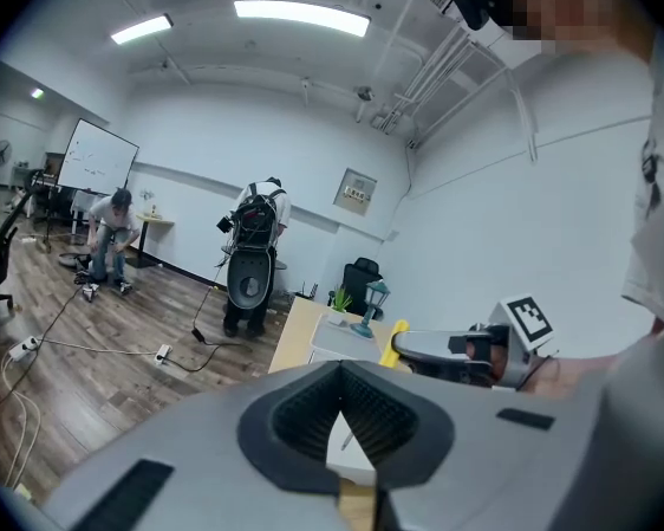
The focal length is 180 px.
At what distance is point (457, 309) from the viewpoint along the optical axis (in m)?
1.047

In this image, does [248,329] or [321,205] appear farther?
[321,205]

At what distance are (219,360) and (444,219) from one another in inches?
88.46

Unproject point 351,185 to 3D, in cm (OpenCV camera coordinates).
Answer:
(26.0, -109.3, 229.8)

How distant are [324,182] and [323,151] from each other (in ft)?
1.477

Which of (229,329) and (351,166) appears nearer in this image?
(229,329)

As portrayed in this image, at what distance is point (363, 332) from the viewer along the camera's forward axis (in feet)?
1.797

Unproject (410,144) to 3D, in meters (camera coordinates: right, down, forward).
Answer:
(1.159, -1.812, 2.248)

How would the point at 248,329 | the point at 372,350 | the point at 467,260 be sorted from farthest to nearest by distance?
1. the point at 248,329
2. the point at 467,260
3. the point at 372,350

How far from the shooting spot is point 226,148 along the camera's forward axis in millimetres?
2055

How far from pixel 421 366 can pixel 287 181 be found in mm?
2475

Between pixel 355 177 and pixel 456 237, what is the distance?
157.7 centimetres

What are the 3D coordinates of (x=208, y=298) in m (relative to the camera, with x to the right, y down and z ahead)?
(-1.568, 0.412, 1.994)

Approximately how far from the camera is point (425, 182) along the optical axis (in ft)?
6.238

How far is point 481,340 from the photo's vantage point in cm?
14.5

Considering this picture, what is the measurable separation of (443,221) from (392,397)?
1.755 metres

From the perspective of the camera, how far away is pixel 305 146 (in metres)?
2.176

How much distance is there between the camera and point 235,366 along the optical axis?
46.38 inches

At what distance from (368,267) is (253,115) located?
8.941 feet

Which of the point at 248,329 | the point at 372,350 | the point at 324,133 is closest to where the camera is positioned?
the point at 372,350

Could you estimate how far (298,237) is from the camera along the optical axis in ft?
7.631

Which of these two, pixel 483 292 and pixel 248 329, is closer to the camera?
pixel 483 292

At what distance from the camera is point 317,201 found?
227.8cm
